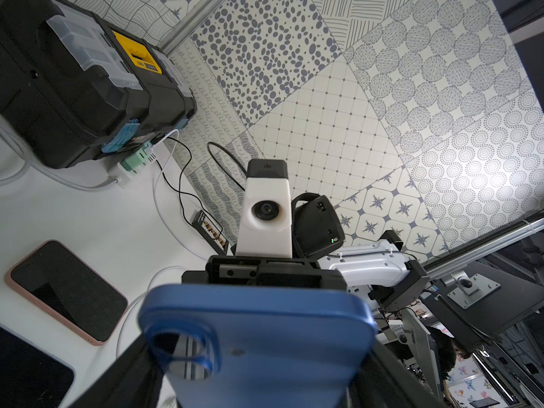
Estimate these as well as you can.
So which is further, the spot at <22, 354> or the spot at <163, 204>? Answer: the spot at <163, 204>
Can you tell me which is farther away, the spot at <105, 178> or the spot at <341, 244>? Answer: the spot at <105, 178>
Please determine how far apart the spot at <22, 354> and the spot at <21, 254> are. (in mm) Roughly is fine. Answer: about 119 mm
Tell me the distance between the camera and the spot at <36, 49>. (in mm) Roughly is fine. Answer: about 293 mm
